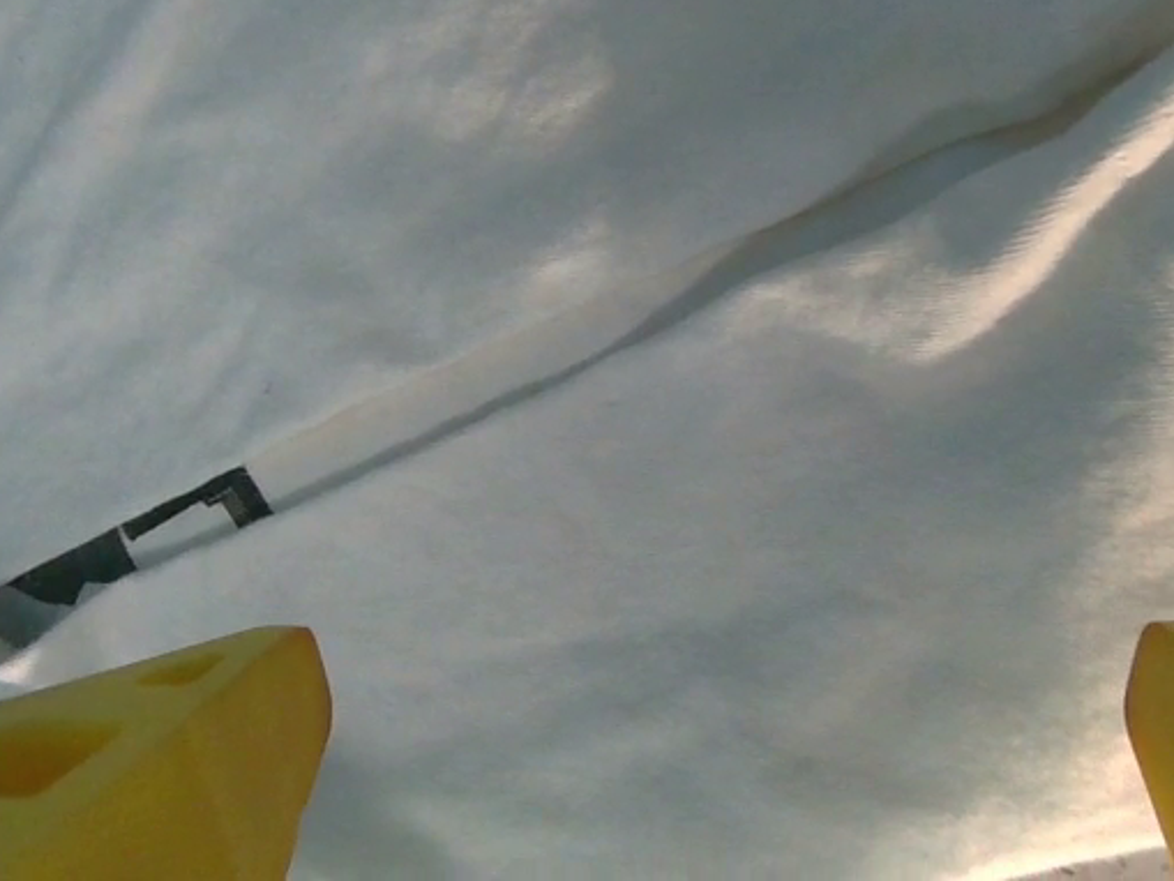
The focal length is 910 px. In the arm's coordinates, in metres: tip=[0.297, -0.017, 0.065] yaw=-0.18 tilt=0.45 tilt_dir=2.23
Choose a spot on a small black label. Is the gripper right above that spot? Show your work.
Small black label: at (104, 554)
Spot straight below the gripper: (840, 498)
Error right in the picture ≈ -0.175 m
Error up in the picture ≈ -0.034 m
Picture right, in the arm's axes = (cos(yaw), sin(yaw)) = (cos(-0.18), sin(-0.18)) = (0.984, -0.179)
Picture up, in the arm's axes = (-sin(yaw), cos(yaw)) = (0.179, 0.984)
Move = error right × picture right + error up × picture up = -0.175 × (0.984, -0.179) + (-0.034) × (0.179, 0.984) = (-0.178, -0.002) m
Target = tip + move = (0.297, -0.017) + (-0.178, -0.002) = (0.119, -0.019) m
Distance to move = √((-0.178)² + (-0.002)²) = 0.178 m
Lined up (within 0.02 m)? 0.178 ≥ 0.02, so no
